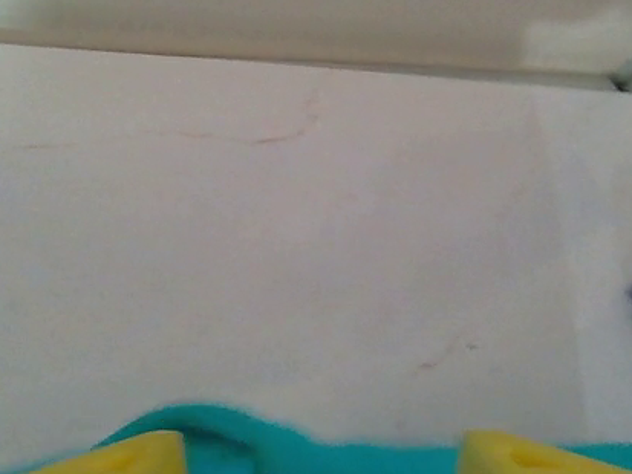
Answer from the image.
### Distance of the spot at <599, 428> from the lens?
about 39.5 cm

### Which one is more distant from the lens: the spot at <479, 87> or the spot at <9, 390>?
the spot at <479, 87>

### How far off is the spot at <479, 87> from the spot at <599, 428>?
about 29.2 cm

### I'd like the distance from the camera to the spot at <152, 222>.
about 31.8 cm

### Please tell me whether the spot at <470, 254> or the spot at <19, 57> is farther from the camera.
the spot at <470, 254>

